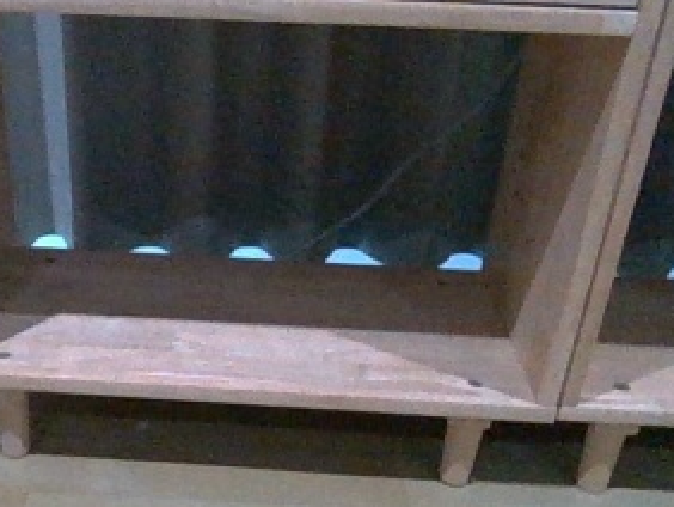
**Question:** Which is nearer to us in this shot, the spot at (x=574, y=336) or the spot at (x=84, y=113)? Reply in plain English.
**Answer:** The closer one is the spot at (x=574, y=336).

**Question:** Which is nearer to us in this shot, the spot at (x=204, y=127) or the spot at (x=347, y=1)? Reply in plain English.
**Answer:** The closer one is the spot at (x=347, y=1).

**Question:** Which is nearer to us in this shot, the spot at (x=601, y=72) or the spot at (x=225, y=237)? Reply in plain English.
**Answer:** The closer one is the spot at (x=601, y=72).

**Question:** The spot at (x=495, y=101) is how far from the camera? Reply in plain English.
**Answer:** Close to 112.7 cm.

